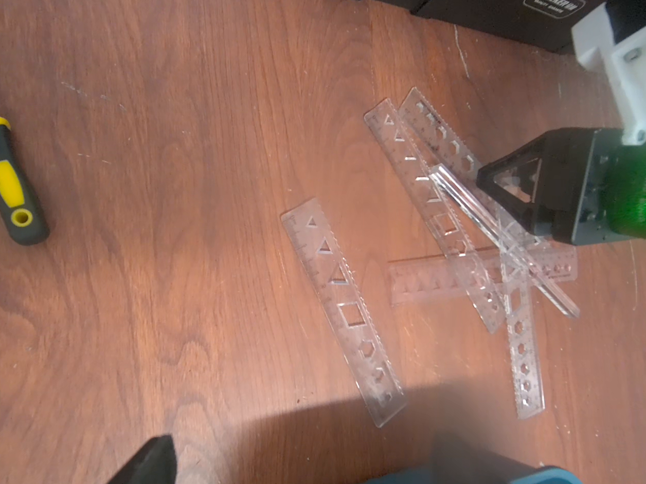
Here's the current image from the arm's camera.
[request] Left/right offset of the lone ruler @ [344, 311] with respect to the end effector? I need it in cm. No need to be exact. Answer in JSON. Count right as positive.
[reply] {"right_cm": 3}
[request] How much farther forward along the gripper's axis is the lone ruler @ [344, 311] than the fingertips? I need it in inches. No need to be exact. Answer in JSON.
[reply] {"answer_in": 6}
